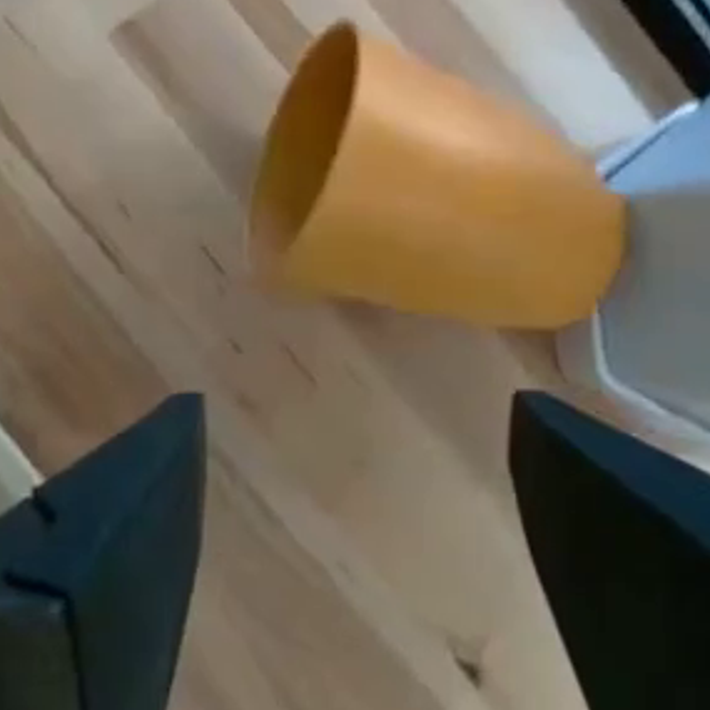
To fit around the orange cup, the fingers should spread 7 centimetres.
A ruler laid along the orange cup would read about 12 centimetres.
The range from the camera to the orange cup is 22 centimetres.
